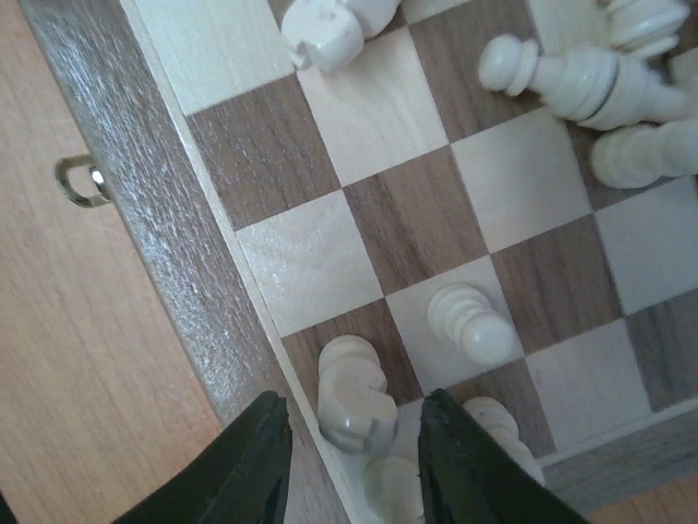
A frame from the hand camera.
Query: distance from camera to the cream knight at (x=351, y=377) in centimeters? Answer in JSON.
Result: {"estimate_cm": 9.0}
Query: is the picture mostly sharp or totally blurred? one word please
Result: sharp
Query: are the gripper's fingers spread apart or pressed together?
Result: spread apart
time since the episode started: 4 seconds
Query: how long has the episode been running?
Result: it's been running for 4 seconds.
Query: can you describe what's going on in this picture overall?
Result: a wooden chessboard with cream chess pieces sits on a light wood surface, seen from above. two dark gripper fingers reach in from the bottom, around one of the pieces. some of the pieces are standing and others are lying on their sides.
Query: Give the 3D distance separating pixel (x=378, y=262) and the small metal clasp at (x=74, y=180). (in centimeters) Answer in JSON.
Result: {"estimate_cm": 8.7}
